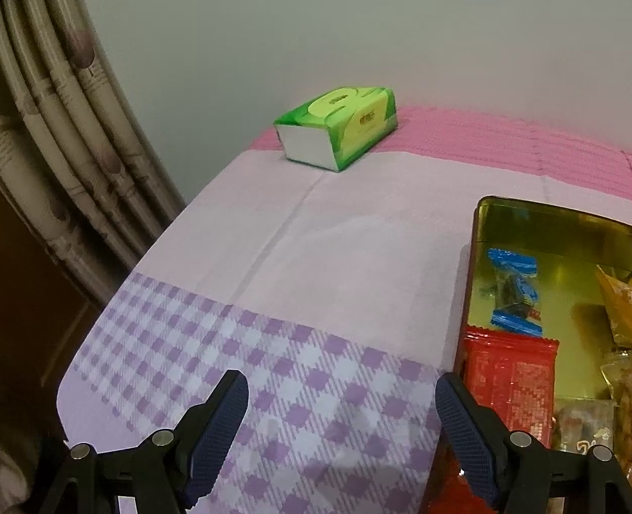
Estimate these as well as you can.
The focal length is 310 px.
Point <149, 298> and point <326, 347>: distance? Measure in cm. 19.9cm
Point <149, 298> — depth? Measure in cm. 28.4cm
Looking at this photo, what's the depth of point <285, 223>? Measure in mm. 303mm
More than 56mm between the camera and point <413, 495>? yes
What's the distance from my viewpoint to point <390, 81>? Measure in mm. 417mm
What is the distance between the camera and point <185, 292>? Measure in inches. 10.8in
